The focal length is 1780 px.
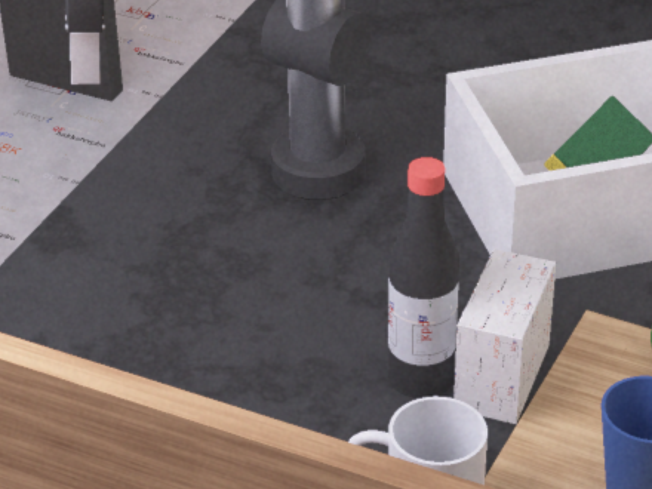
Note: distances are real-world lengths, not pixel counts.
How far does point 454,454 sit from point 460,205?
391 mm

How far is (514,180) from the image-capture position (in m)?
1.643

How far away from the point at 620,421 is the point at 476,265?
0.303 m

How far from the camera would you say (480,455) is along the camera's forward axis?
4.642 ft

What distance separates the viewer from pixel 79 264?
5.729 ft

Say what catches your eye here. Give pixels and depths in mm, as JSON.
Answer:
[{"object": "box", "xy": [504, 335], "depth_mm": 1502}, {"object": "sponge", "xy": [603, 138], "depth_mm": 1754}, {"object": "bottle", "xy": [423, 289], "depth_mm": 1509}, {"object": "cup", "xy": [642, 463], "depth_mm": 1422}]

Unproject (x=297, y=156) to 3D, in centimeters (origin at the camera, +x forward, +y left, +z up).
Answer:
(182.3, 3.0, 9.0)

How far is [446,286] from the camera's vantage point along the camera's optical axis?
1515mm

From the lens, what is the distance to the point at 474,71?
1.790m

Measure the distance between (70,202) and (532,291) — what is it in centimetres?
53.2

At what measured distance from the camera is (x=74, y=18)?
1.379 metres

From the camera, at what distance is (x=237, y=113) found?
1.953 meters

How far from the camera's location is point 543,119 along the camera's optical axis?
1837mm

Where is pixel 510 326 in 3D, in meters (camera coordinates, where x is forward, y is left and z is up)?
(1.510, -0.157, -0.070)
